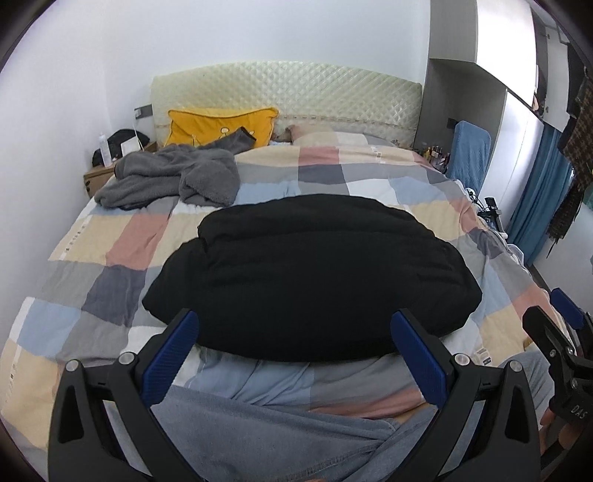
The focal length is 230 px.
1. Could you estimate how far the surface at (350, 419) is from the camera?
around 25.6 cm
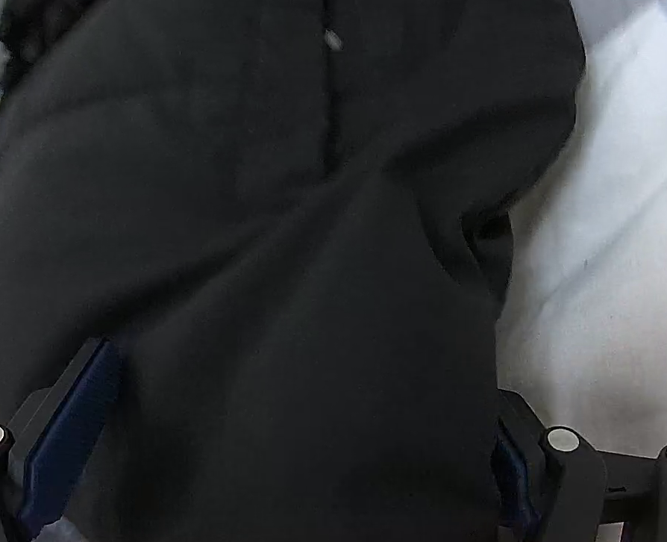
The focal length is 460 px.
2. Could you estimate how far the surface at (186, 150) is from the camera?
around 14.3 cm
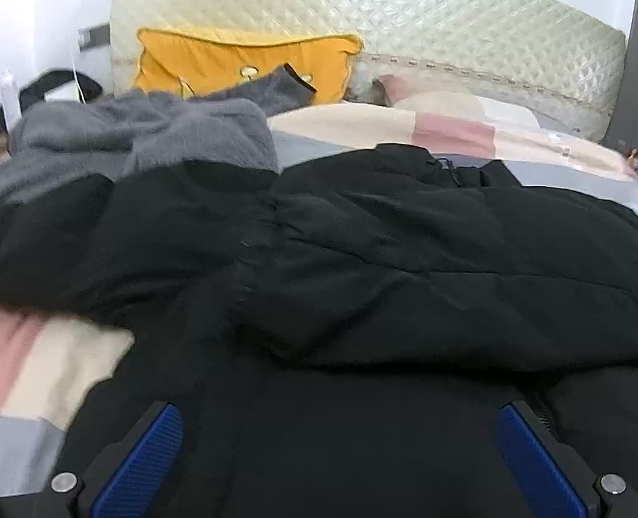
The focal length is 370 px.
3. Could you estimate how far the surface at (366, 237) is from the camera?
around 24.5 cm
